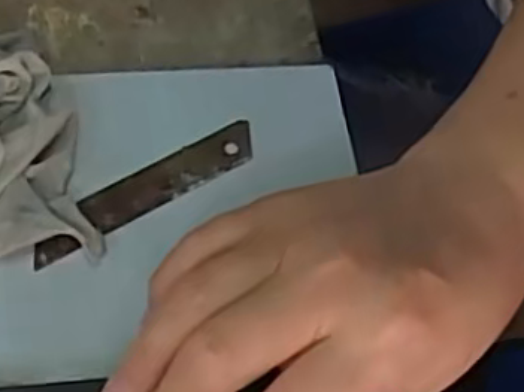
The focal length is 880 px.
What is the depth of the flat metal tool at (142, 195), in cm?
35.0
